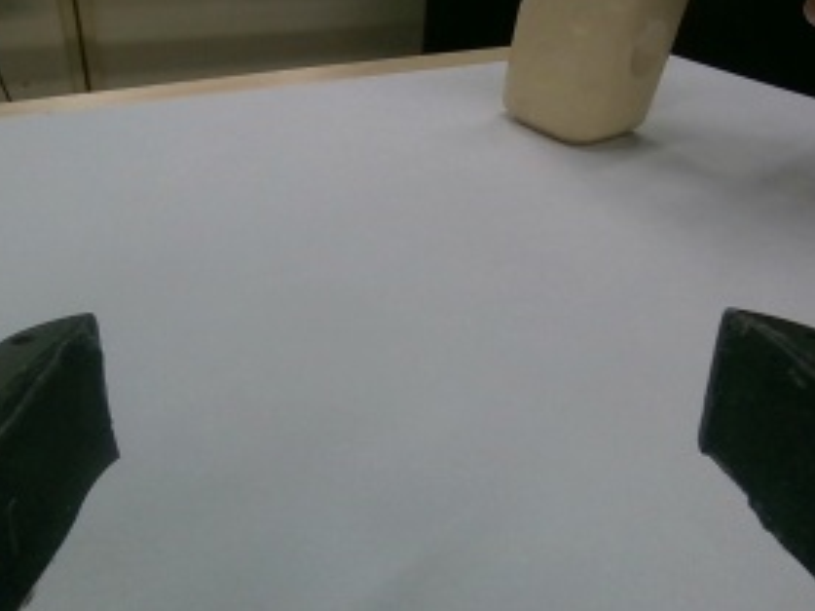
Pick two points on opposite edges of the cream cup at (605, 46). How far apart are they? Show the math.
True size ≈ 10.1 cm
Edge pixels: (514, 26), (668, 61)
Apparent size = √((668 - 514)² + (61 - 26)²) = 158 px
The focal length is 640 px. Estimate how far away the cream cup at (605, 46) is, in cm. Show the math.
Depth = focal length · true size / apparent size = 640 · 10.1 / 158 = 40.9 cm
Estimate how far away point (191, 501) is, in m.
0.179
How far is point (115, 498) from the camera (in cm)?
17.8
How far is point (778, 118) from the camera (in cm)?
49.9
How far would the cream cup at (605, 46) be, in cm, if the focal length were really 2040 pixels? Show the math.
Depth = focal length · true size / apparent size = 2040 · 10.1 / 158 = 130.4 cm
